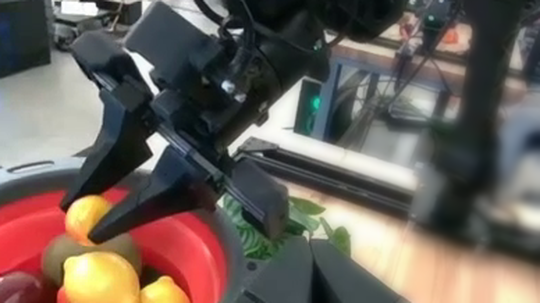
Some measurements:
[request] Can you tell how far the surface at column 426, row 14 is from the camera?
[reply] The surface at column 426, row 14 sits 5.9ft from the camera.
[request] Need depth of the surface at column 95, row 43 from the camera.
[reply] In this image, the depth of the surface at column 95, row 43 is roughly 1.0ft.
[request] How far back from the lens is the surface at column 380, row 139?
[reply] Seen from the camera, the surface at column 380, row 139 lies at a depth of 8.9ft.
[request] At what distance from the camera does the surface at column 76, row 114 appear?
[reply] The surface at column 76, row 114 lies at roughly 9.2ft from the camera.
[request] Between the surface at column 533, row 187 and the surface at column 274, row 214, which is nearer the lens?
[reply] Of the surface at column 274, row 214 and the surface at column 533, row 187, nearest the camera position is the surface at column 274, row 214.
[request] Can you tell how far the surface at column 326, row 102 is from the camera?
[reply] Relative to the camera, the surface at column 326, row 102 sits at a depth of 5.9ft.
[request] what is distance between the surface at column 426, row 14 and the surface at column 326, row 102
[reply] The direct distance between the surface at column 426, row 14 and the surface at column 326, row 102 works out to 1.7ft.
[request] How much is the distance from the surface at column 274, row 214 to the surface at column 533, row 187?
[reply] From the surface at column 274, row 214 to the surface at column 533, row 187 it is 8.6ft.
